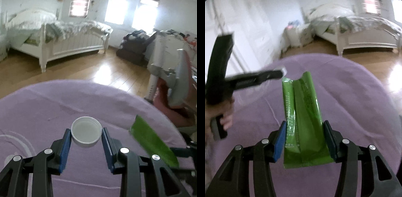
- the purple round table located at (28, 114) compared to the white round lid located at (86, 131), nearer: the white round lid
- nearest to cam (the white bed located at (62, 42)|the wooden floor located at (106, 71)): the white bed
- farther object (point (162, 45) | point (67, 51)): point (67, 51)
